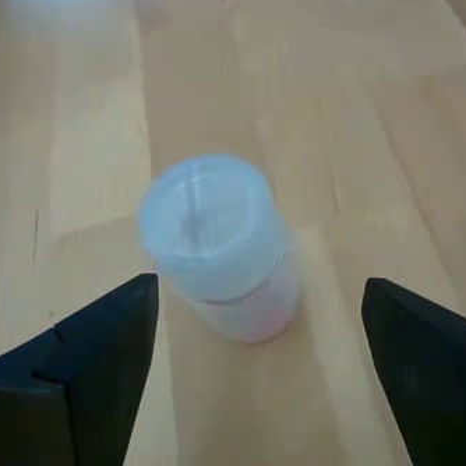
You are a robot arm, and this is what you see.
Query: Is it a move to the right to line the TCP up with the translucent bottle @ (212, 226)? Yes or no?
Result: no
